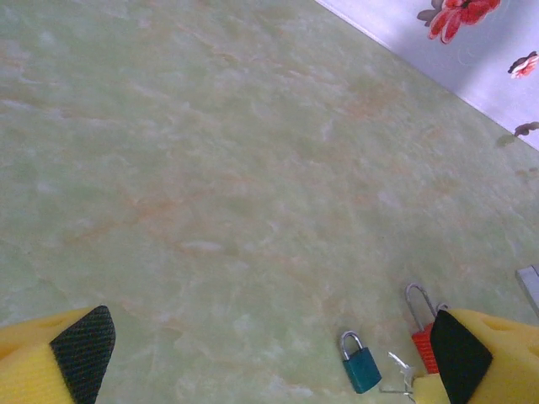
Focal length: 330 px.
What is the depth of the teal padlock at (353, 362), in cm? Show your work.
Real size ≈ 2.5 cm
Opposite edges: (343, 367), (372, 354)
Size in pixels = sqrt((372 - 343)^2 + (367 - 354)^2) = 32 px
Distance = focal length * real size / size in pixels = 330 * 2.5 / 32 = 25.8 cm
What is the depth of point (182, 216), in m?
0.246
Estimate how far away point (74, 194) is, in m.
0.217
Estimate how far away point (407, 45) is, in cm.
53.2
